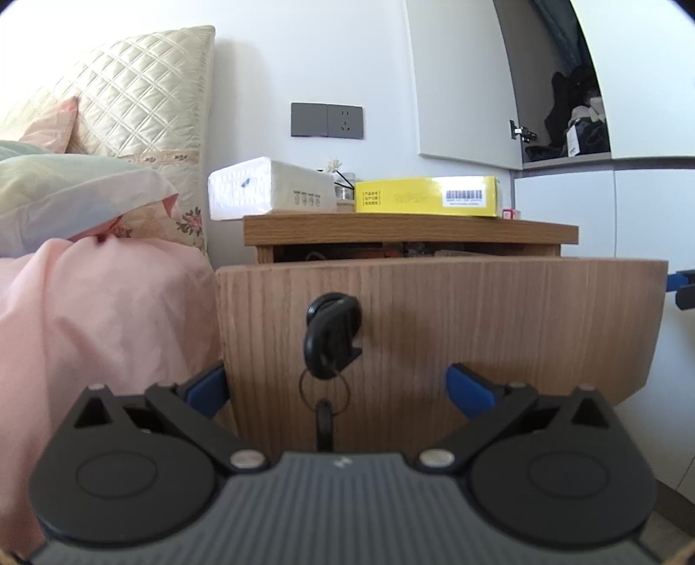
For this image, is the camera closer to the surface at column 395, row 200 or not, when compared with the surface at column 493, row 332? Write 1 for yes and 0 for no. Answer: 0
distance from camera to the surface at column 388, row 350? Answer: About 5.3 inches
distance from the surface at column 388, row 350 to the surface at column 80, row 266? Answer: About 8.0 inches
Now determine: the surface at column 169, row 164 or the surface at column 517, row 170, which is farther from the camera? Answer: The surface at column 517, row 170
